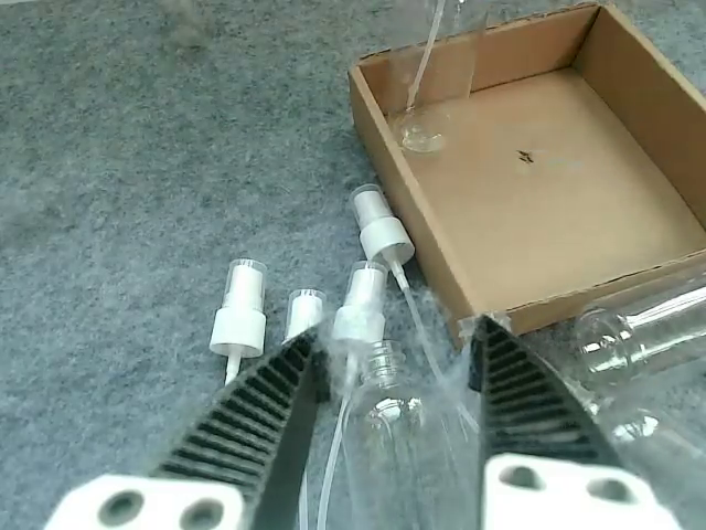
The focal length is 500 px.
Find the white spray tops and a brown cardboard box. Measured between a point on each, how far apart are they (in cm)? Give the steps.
White spray tops: pixel (239, 309), depth ≈ 21.4 cm
Brown cardboard box: pixel (551, 188), depth ≈ 26.4 cm
Offset across the image ≈ 16.5 cm
Depth offset = 26.4 − 21.4 = 5.0 cm
Distance = √(offset across the image² + depth offset²) = √(16.5² + 5.0²) = 17.2 cm
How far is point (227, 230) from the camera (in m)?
0.255
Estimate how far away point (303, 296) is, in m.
0.222
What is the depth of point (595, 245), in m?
0.247
